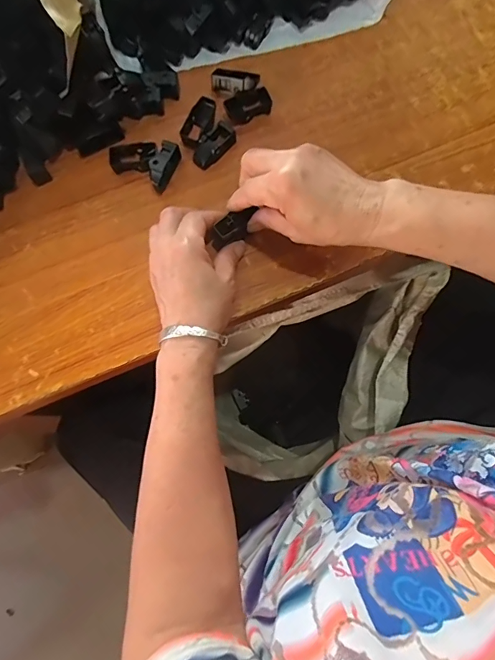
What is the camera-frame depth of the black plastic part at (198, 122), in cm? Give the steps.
Edge pixels: (212, 99), (186, 147)
Real span across the line of sight ≈ 5.7 cm
Apparent span = √((212 - 186)² + (147 - 99)²) = 55 px
Focal length ≈ 410 px
Depth = focal length · real span / apparent span = 410 · 5.7 / 55 = 42.5 cm
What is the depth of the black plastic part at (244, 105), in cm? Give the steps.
Edge pixels: (226, 114), (270, 95)
Real span across the line of sight ≈ 5.1 cm
Apparent span = √((270 - 226)² + (114 - 95)²) = 48 px
Depth = focal length · real span / apparent span = 410 · 5.1 / 48 = 43.6 cm
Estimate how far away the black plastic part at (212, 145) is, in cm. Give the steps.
Edge pixels: (232, 127), (196, 165)
Real span across the line of sight ≈ 5.5 cm
Apparent span = √((232 - 196)² + (165 - 127)²) = 52 px
Depth = focal length · real span / apparent span = 410 · 5.5 / 52 = 43.4 cm
